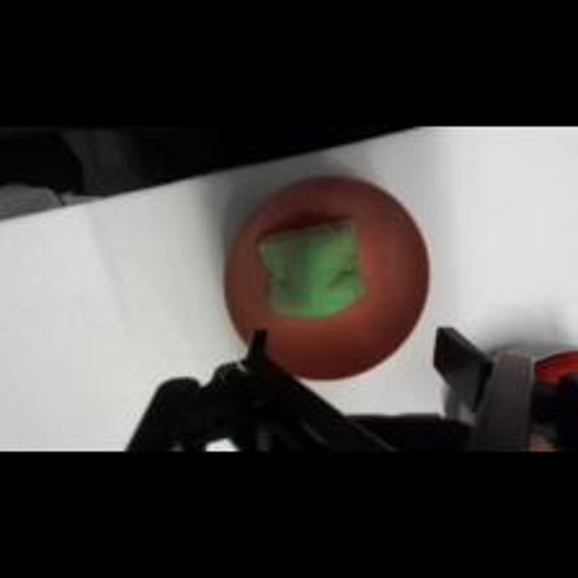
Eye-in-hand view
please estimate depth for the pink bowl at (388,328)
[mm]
Around 293 mm.

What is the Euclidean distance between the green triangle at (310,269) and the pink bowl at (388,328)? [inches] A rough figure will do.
~4 in

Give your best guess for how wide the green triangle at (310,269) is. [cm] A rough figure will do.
I'd estimate 8 cm.

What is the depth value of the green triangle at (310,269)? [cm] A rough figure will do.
The green triangle at (310,269) sits about 28 cm away.

